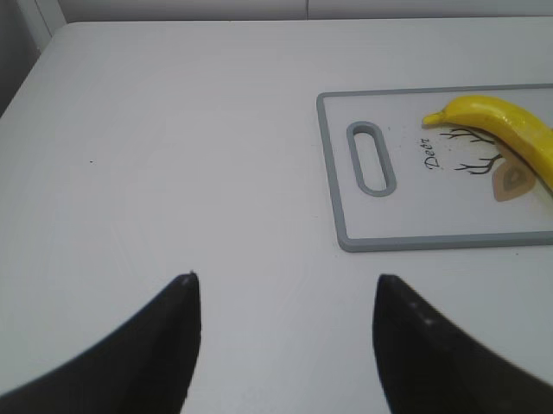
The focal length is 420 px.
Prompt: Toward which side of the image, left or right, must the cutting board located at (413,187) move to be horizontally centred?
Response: Left

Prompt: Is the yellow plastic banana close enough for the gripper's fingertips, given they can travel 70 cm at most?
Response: Yes

